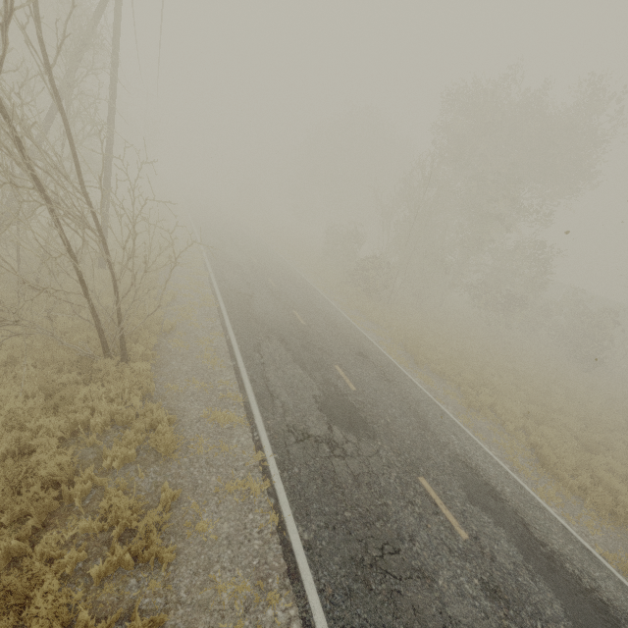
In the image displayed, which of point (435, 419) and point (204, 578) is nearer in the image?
point (204, 578)

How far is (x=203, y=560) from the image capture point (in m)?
5.04

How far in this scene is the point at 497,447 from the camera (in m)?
10.7

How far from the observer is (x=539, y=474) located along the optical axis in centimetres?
1001

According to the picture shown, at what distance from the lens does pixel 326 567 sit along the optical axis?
5332 millimetres

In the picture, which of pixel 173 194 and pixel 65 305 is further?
pixel 173 194

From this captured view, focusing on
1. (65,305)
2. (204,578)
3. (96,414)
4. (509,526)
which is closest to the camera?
(204,578)

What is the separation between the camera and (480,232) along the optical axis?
70.5 ft

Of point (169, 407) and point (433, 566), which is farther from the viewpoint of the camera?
point (169, 407)

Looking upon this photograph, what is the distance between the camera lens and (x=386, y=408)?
33.7 ft

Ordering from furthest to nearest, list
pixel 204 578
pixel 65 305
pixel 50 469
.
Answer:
pixel 65 305 → pixel 50 469 → pixel 204 578

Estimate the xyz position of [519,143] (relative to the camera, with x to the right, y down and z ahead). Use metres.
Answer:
(15.34, -12.71, 23.44)

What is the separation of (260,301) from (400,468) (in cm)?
1039

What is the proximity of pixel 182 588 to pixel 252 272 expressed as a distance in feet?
56.6

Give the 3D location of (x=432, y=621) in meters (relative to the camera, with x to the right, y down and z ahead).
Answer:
(1.88, 4.90, 5.00)

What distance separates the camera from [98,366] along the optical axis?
25.7 ft

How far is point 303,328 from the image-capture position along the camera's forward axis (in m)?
14.4

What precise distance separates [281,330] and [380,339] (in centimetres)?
616

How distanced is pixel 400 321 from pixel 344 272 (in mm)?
7947

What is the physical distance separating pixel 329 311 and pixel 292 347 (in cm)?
610
